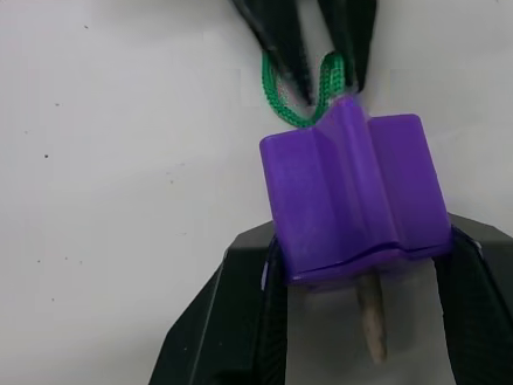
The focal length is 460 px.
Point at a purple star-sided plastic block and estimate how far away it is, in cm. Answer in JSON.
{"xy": [355, 197], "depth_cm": 7.6}
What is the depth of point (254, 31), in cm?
9.9
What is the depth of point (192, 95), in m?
0.115
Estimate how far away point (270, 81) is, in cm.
11.2
